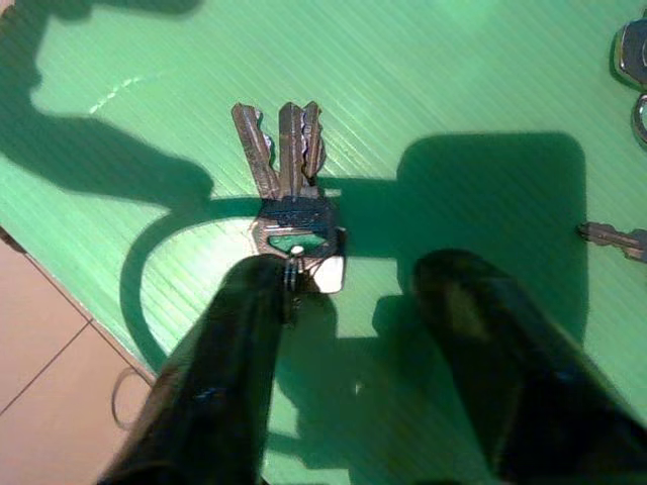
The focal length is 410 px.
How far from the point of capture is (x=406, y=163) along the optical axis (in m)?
0.114

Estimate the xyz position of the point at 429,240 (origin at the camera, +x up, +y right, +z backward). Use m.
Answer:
(0.000, 0.029, -0.113)

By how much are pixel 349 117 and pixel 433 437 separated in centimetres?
9.0

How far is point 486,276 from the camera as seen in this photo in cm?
9.0

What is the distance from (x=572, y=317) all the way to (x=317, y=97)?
0.093 metres

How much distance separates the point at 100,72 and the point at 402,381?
0.122 m

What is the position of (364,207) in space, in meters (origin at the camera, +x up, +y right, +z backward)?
(0.009, 0.011, -0.114)

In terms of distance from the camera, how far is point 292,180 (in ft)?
0.366

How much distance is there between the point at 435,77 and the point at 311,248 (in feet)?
0.194

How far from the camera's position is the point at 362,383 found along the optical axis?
11.3 centimetres

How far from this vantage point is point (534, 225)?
11.3 cm

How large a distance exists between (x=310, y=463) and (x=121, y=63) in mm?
125

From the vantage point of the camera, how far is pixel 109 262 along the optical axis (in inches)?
4.57

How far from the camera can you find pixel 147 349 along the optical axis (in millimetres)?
116

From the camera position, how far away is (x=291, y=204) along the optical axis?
4.38 inches

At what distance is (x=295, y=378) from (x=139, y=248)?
0.057m

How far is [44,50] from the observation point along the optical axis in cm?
11.7

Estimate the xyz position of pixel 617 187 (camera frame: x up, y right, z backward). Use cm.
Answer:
(1.5, 8.1, -11.2)
